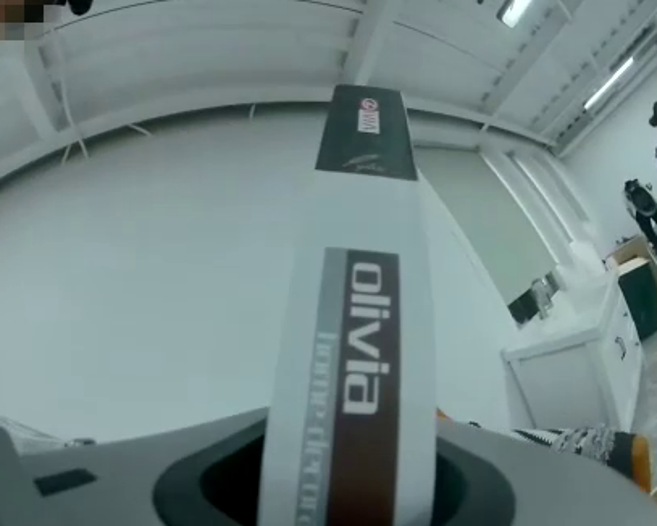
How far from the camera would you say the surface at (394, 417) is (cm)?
6.2
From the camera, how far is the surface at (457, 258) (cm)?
126.8
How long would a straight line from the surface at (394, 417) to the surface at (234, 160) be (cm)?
138.5
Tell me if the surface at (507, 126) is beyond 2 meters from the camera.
Yes.
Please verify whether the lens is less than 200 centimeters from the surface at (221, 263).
Yes.
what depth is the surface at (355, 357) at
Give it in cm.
7.0
